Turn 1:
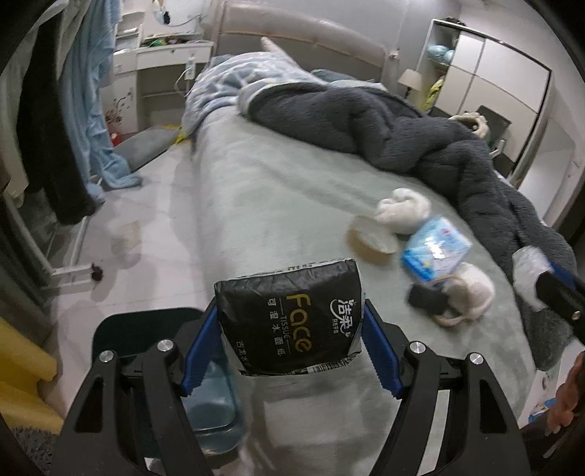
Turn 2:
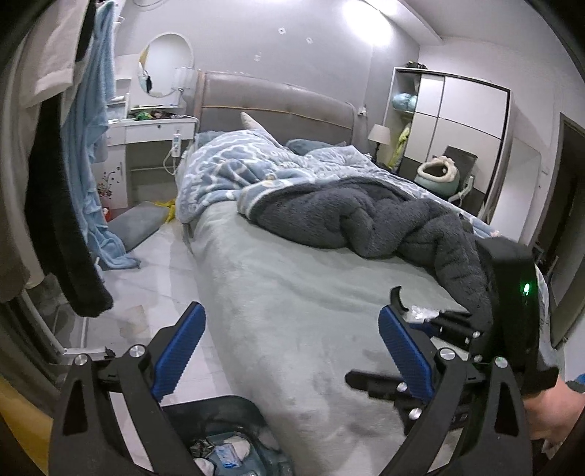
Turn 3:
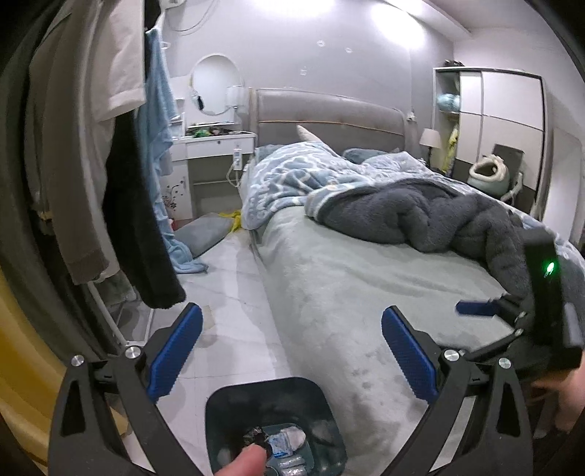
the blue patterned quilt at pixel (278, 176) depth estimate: 833 millimeters
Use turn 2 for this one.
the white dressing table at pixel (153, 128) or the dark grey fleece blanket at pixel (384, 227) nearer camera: The dark grey fleece blanket
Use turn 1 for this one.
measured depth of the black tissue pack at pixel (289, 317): 102 millimeters
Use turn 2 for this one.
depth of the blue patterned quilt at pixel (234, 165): 717 millimeters
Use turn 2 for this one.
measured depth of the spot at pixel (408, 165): 2220 millimeters
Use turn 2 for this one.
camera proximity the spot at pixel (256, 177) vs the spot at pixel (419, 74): The spot at pixel (256, 177)
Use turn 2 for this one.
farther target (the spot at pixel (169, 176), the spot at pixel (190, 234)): The spot at pixel (169, 176)
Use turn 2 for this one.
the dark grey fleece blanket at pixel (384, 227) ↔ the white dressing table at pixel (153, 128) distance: 1413 millimeters
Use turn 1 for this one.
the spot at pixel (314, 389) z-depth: 134 millimeters
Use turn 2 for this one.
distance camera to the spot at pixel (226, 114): 1382 millimeters
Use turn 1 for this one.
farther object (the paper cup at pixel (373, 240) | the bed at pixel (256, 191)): The bed
